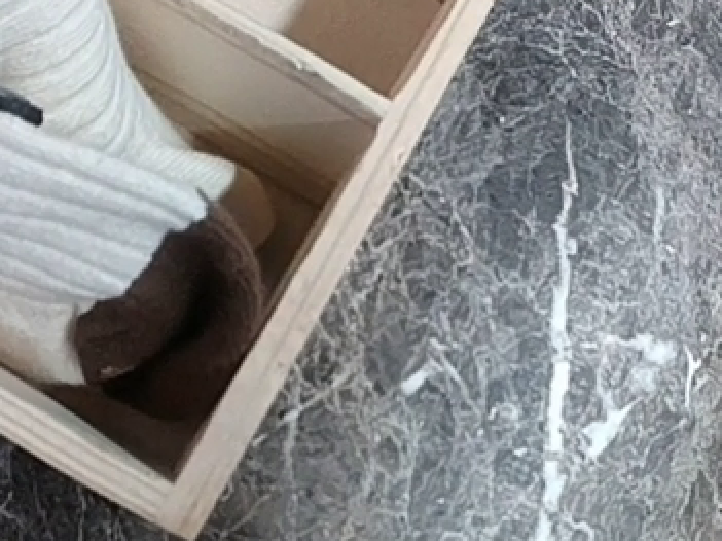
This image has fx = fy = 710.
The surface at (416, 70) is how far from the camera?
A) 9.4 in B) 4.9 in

B

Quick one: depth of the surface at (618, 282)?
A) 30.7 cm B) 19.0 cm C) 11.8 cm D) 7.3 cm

B

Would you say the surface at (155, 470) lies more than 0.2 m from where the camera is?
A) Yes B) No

B

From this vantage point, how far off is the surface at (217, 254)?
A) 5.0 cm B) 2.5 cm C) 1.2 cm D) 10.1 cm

D

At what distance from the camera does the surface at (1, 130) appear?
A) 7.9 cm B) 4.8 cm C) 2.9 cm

A

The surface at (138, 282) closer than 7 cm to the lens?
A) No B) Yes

A

